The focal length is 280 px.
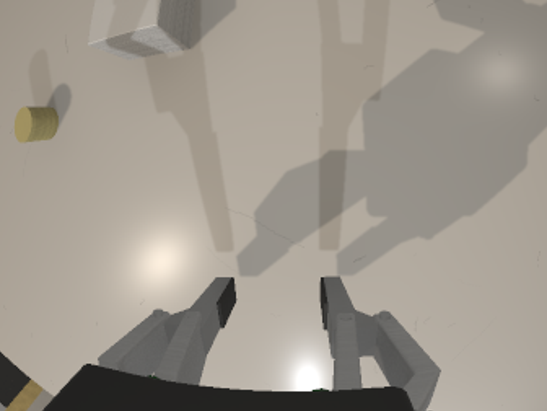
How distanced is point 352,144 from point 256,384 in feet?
0.583

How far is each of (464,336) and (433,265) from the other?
0.246ft

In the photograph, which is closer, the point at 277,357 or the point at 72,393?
the point at 72,393

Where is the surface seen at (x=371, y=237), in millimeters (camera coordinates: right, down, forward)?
(54, 17, 146)

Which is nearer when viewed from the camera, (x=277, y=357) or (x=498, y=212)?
(x=498, y=212)

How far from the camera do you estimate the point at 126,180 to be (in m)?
0.153

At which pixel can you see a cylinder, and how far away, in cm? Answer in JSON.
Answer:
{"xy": [36, 124], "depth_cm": 12.9}

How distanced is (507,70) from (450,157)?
2.85 inches

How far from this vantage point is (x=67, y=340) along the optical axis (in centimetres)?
19.6

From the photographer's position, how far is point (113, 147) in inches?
5.86

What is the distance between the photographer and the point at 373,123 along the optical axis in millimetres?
133

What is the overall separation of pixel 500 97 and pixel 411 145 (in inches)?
2.78

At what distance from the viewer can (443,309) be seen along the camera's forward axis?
0.152 metres

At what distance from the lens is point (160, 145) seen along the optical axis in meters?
0.146

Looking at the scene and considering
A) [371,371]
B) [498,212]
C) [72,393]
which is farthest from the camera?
[371,371]

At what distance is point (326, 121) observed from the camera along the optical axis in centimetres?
13.5

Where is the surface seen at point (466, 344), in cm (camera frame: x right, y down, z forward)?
(14.5, 10.3, 15.8)

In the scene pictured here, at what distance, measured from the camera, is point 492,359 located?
0.159 m
